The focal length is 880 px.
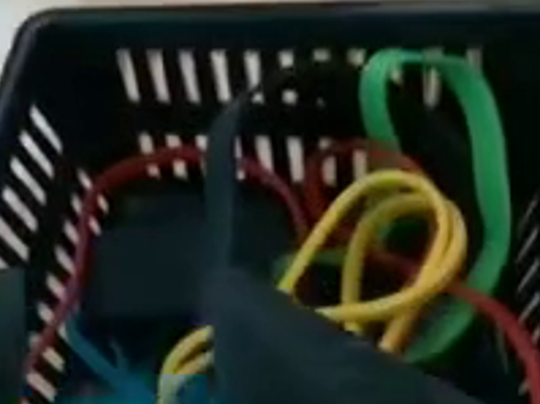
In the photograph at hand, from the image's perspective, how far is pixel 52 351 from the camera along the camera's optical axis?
17.9cm

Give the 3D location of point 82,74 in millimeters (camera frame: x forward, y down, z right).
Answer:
(189, -28, -41)

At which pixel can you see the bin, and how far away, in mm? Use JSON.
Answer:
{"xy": [305, 23], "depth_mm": 177}

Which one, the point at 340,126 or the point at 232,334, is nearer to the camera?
the point at 232,334

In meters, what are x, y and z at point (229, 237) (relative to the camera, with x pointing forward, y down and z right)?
(0.177, 0.007, -0.009)

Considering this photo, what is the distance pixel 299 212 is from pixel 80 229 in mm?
46

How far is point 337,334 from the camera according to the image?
0.297 feet

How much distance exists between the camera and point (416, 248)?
0.172 metres

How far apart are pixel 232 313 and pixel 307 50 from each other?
0.093 meters

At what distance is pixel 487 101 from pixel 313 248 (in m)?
0.043

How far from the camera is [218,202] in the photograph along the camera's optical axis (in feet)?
0.592

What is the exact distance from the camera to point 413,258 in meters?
0.171

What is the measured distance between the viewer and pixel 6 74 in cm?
17.7

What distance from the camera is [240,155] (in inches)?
7.45

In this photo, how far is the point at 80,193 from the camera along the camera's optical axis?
19.5cm
